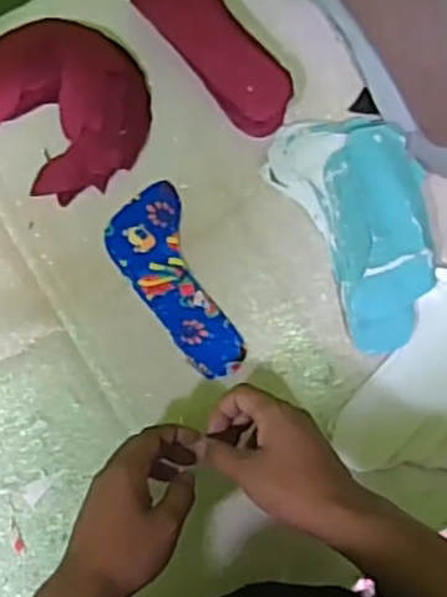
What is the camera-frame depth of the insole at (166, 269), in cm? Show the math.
Edge pixels: (142, 190), (226, 380)
Real size parallel to the image plane ≈ 18.8 cm
Size in pixels = √((226 − 142)² + (380 − 190)²) = 208 px
Focal length ≈ 770 px
Distance from the camera = focal length × real size / size in pixels = 770 × 18.8 / 208 = 69.6 cm
